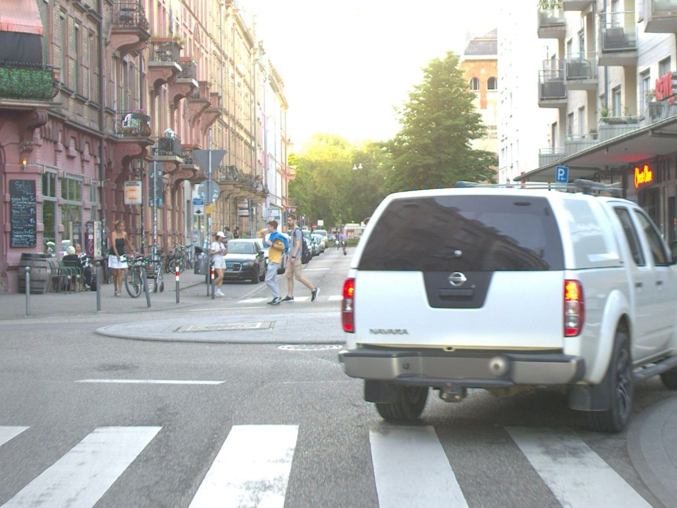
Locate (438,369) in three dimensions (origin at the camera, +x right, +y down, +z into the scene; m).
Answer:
(0.68, 0.77, 10.96)

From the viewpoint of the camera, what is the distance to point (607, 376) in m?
11.1

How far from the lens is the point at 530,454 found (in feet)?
35.5

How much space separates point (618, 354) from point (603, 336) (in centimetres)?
43

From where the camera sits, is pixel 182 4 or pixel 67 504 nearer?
pixel 67 504

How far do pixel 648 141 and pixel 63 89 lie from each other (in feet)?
47.4

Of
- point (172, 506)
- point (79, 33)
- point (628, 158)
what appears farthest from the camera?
point (628, 158)

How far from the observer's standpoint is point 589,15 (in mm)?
59925

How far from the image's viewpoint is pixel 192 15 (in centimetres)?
7211

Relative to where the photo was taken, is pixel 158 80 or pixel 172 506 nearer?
pixel 172 506

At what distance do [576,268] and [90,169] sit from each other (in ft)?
119

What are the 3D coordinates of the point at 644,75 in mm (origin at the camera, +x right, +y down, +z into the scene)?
(9207, -5320, 48885)

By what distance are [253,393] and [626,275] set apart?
4.03m

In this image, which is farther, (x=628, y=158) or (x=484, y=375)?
(x=628, y=158)

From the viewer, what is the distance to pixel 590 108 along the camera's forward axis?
60.0 metres

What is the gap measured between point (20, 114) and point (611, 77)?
82.2 feet

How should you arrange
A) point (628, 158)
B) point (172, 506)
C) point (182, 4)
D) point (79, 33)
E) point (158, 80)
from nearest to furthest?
point (172, 506) → point (79, 33) → point (628, 158) → point (158, 80) → point (182, 4)

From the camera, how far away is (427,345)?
36.2 ft

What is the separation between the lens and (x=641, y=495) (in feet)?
30.7

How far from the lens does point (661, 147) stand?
42303mm

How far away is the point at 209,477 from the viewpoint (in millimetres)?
9763

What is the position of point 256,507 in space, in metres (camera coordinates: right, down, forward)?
(-0.44, 1.36, 8.76)

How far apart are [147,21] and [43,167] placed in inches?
782
